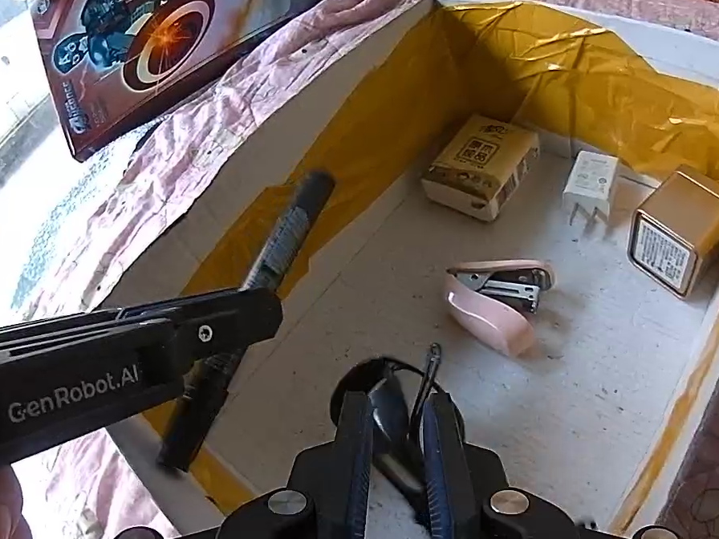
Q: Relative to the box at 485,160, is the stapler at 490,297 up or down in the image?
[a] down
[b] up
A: a
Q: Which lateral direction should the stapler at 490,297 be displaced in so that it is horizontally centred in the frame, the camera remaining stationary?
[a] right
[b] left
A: b
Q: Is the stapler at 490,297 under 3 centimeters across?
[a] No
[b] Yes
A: a
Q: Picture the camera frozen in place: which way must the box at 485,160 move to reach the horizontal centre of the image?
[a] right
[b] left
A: b
